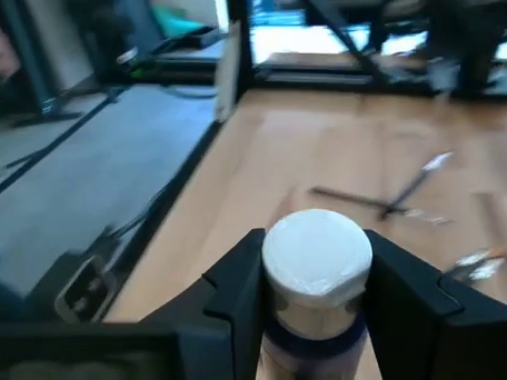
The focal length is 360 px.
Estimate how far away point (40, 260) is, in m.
1.362
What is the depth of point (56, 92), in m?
2.563
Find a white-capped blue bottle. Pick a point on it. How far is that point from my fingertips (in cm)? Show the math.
Where the fingertips would meet: pixel (315, 241), depth: about 10.9 cm
White-capped blue bottle: pixel (316, 242), depth: about 9.0 cm
Forward = object depth - fingertip depth = 9.0 - 10.9 = -1.9 cm
Right of the fingertips: about -0.2 cm
Down from the fingertips: about -0.3 cm
Distance = sqrt(forward^2 + right^2 + down^2) = sqrt((-1.9)^2 + (-0.2)^2 + (-0.3)^2) = 1.9 cm
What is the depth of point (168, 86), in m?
0.642
